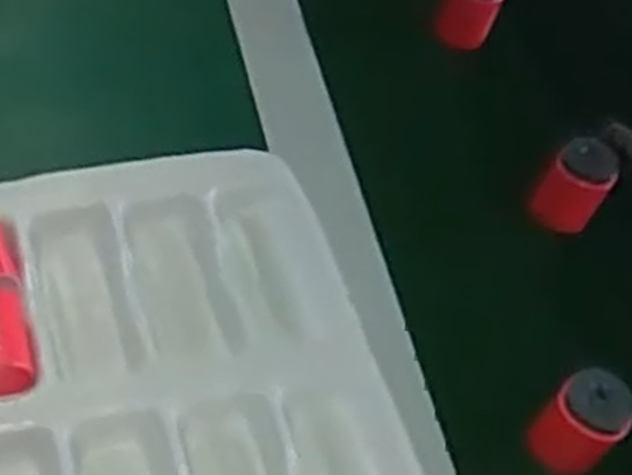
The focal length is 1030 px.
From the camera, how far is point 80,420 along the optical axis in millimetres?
404

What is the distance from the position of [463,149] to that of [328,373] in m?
0.479

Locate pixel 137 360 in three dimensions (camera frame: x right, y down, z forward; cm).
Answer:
(-7.7, 5.3, 44.0)

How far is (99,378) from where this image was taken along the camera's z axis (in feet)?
1.365

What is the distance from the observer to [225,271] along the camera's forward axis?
1.556 feet

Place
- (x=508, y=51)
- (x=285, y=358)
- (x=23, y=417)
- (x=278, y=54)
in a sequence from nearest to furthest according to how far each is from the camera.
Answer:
(x=23, y=417) < (x=285, y=358) < (x=278, y=54) < (x=508, y=51)

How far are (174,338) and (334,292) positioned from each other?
73 millimetres

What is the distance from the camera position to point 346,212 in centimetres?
53.4

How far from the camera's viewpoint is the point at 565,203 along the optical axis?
1.791 ft

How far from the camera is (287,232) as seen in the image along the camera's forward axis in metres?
0.490

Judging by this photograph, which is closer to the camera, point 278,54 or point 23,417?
point 23,417

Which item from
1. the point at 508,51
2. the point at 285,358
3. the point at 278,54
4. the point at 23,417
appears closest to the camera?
the point at 23,417

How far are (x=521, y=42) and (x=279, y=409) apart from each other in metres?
0.658

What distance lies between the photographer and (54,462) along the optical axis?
0.393 metres

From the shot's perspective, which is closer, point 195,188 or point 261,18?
point 195,188

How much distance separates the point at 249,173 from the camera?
50.1cm

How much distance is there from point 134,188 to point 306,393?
13.0cm

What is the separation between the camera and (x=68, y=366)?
423mm

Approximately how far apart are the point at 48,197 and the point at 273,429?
0.150 metres

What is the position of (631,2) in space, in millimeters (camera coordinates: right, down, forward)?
(251, -193, 903)

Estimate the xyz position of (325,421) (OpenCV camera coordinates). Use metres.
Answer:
(0.002, 0.074, 0.428)

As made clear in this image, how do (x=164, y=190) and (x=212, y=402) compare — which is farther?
(x=164, y=190)

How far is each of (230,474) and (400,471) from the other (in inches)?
2.61
